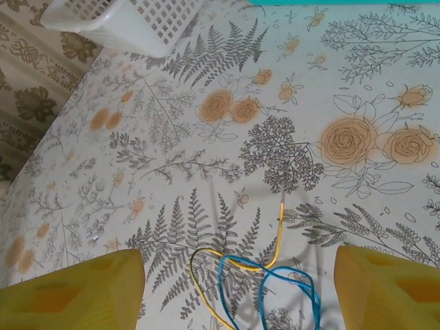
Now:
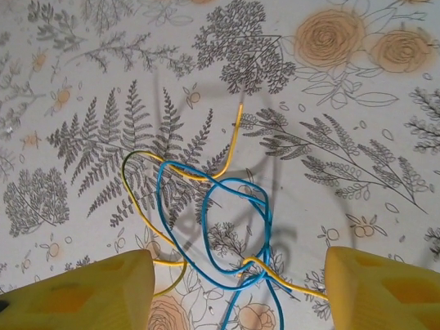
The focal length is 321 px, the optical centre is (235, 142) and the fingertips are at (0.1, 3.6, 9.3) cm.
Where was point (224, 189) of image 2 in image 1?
[276, 277]
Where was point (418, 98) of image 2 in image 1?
[430, 183]
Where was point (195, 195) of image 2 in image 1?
[251, 284]
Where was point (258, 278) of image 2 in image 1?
out of view
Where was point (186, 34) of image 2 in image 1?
[233, 148]
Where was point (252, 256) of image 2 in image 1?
out of view
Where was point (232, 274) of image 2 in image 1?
out of view
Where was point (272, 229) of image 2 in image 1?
[321, 310]
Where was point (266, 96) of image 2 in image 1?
[302, 193]
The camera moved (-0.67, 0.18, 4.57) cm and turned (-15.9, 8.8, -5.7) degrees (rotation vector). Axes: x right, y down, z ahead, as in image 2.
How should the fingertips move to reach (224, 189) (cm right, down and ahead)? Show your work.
In image 1: (276, 277)
Lens distortion: small
With the camera's turn undone = (276, 277) rotated by (15.9, -8.8, 5.7) degrees = (217, 181)
Disparity in y = 181 − 189 = -8 px, too small to triangulate
Depth by eye ≈ 18.6 cm
Right of the camera = (x − centre x) × depth / focal length = (224 − 235) × 18.6 / 321 = -0.6 cm
Down from the camera = (y − centre y) × depth / focal length = (189 − 142) × 18.6 / 321 = 2.7 cm
From the fingertips = (right, down, depth) − fingertips = (-0.6, 2.7, 18.6) − (0.1, 3.6, 9.3) = (-0.7, -0.9, 9.3) cm
Between the fingers? no
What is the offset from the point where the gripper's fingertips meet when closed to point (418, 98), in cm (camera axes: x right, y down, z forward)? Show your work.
In image 1: (430, 183)
Lens distortion: small
With the camera's turn undone = (430, 183) rotated by (15.9, -8.8, 5.7) degrees = (367, 109)
Disparity in x = 367 − 418 = -51 px
Pixels from centre = 367 − 235 = 132 px
Depth = (focal length × move right − pixels from centre × move ahead) / disparity = (321 × (-0.67) − 132 × 4.57) / (-51) = (-215.07 − 603.24) / (-51) = -818.31 / (-51) = 16.0 cm
Right of the camera = (x − centre x) × depth / focal length = (418 − 235) × 16.0 / 321 = 9.1 cm
Down from the camera = (y − centre y) × depth / focal length = (98 − 142) × 16.0 / 321 = -2.2 cm
From the fingertips = (right, down, depth) − fingertips = (9.1, -2.2, 16.0) − (0.1, 3.6, 9.3) = (9.0, -5.8, 6.7) cm
Between the fingers? no
